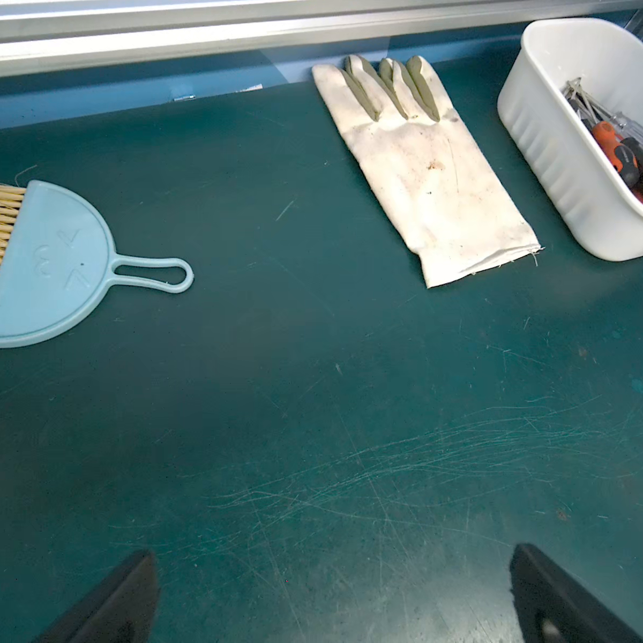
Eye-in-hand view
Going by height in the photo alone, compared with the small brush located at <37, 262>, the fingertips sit lower.
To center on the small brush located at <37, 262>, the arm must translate left.
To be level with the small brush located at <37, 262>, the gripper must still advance 17 cm.
